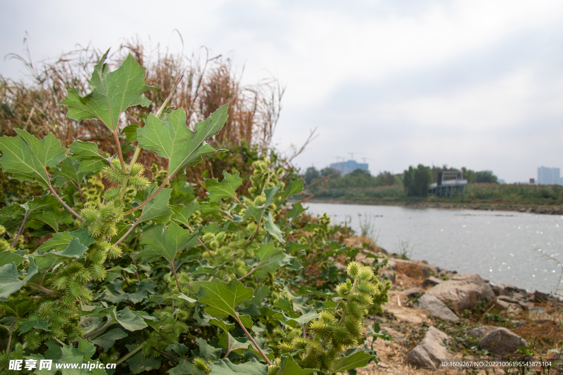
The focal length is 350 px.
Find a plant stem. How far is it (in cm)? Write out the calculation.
Pixel: (251, 338)
Edges: (232, 310), (270, 365)
Span in pixels = √((270 − 232)² + (365 − 310)²) = 67 px
True span ≈ 8.2 cm
Distance from the camera = focal length × true span / span in pixels = 350 × 8.2 / 67 = 42.8 cm
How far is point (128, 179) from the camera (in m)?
0.46
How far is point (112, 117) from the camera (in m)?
0.43
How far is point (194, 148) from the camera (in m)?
0.43
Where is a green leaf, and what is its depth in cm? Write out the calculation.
Pixel: (110, 93)
Edges: (67, 116), (143, 73)
Span in pixels = √((143 − 67)² + (116 − 73)²) = 87 px
True span ≈ 10.4 cm
Distance from the camera = focal length × true span / span in pixels = 350 × 10.4 / 87 = 41.8 cm
